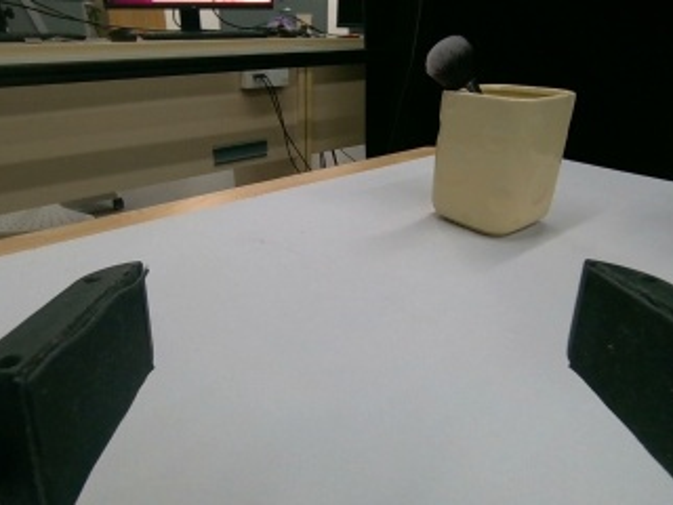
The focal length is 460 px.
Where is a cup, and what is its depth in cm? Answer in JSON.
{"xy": [501, 156], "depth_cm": 34.2}
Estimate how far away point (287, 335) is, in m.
0.26
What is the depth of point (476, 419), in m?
0.20
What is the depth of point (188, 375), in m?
0.23
